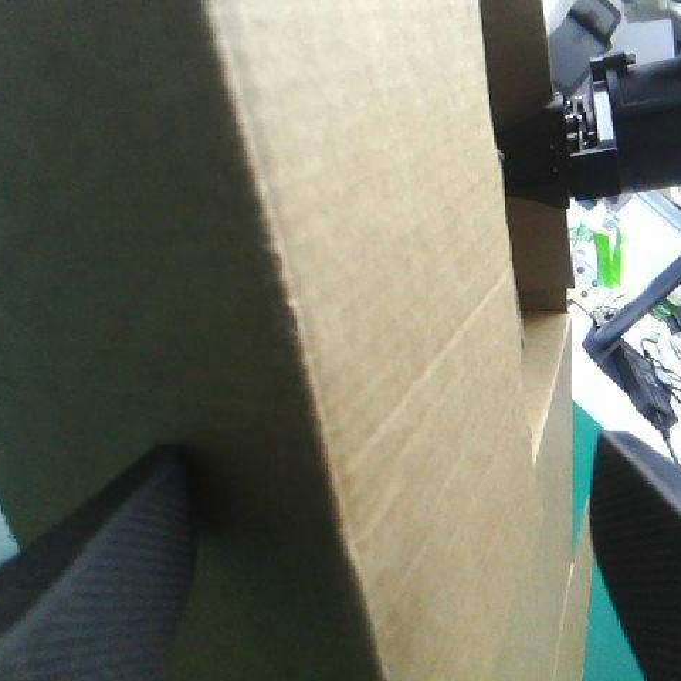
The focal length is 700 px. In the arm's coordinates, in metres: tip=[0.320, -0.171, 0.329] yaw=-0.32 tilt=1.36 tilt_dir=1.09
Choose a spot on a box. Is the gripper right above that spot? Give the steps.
Box: at (362, 284)
Where the gripper would land: (386, 496)
Gap right in the picture ≈ -0.021 m
Gap up in the picture ≈ 0.020 m
Picture right, in the arm's axes = (cos(yaw), sin(yaw)) = (cos(-0.32), sin(-0.32)) = (0.949, -0.315)
Picture up, in the arm's axes = (-sin(yaw), cos(yaw)) = (0.315, 0.949)
Move = gap right × picture right + gap up × picture up = -0.021 × (0.949, -0.315) + 0.020 × (0.315, 0.949) = (-0.014, 0.026) m
Goal = tip + move = (0.320, -0.171) + (-0.014, 0.026) = (0.306, -0.145) m
Length of the move = √((-0.014)² + 0.026²) = 0.030 m
Lined up (within 0.02 m)? 0.030 ≥ 0.02, so no
